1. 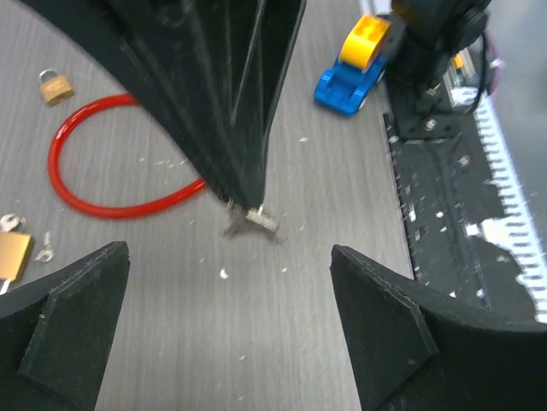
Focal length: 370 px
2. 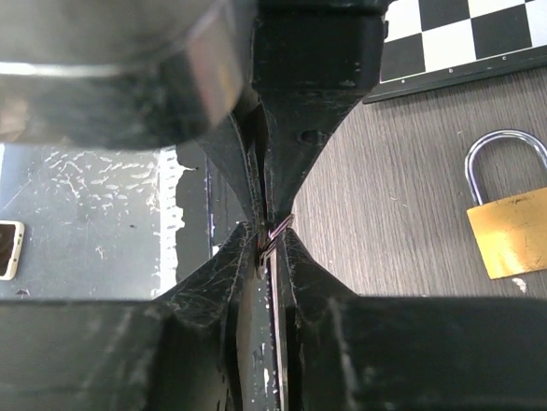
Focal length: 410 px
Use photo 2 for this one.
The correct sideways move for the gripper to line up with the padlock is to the right.
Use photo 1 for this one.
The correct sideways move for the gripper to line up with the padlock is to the left.
